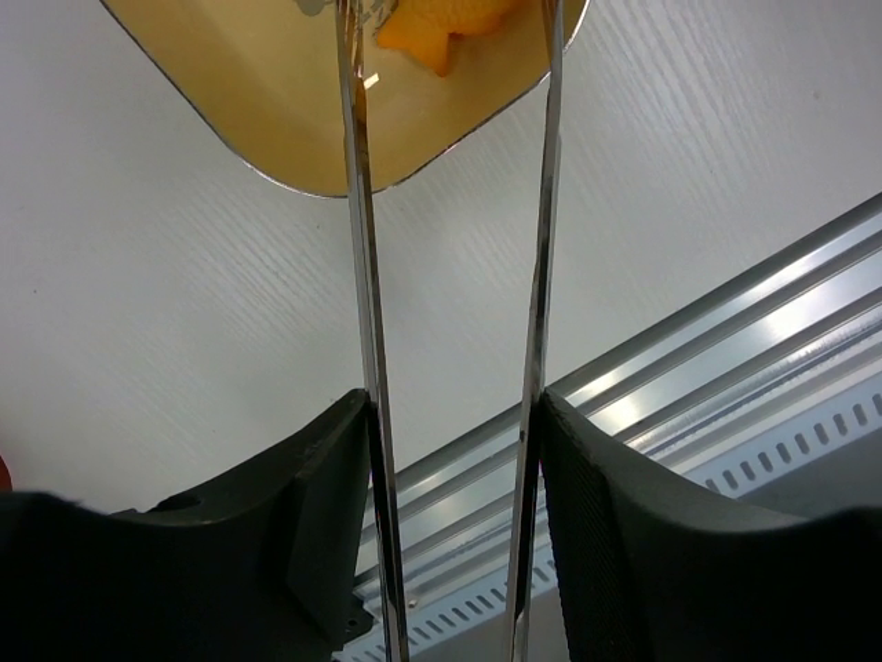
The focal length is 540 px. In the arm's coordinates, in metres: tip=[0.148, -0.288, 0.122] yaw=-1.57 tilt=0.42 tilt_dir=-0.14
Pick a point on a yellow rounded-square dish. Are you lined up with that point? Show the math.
Yellow rounded-square dish: at (252, 62)
Spot straight below the gripper: (439, 267)
Offset right in the picture ≈ -0.069 m
Offset up in the picture ≈ 0.087 m
Picture right, in the arm's axes = (cos(yaw), sin(yaw)) = (cos(-1.57), sin(-1.57)) = (0.001, -1.000)
Picture up, in the arm's axes = (-sin(yaw), cos(yaw)) = (1.000, 0.001)
Move = offset right × picture right + offset up × picture up = -0.069 × (0.001, -1.000) + 0.087 × (1.000, 0.001) = (0.087, 0.069) m
Target = tip + move = (0.148, -0.288) + (0.087, 0.069) = (0.235, -0.219) m
Distance to move = √(0.087² + 0.069²) = 0.111 m
Lined up (within 0.02 m)? 0.111 ≥ 0.02, so no
